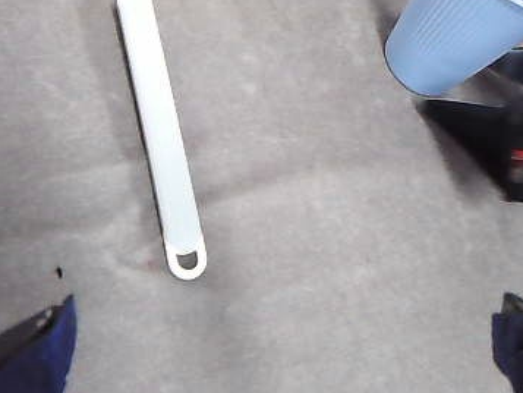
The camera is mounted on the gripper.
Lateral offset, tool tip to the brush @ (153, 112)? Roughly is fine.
Left: 3 in.
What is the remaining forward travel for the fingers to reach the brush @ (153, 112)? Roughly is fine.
~9 in.
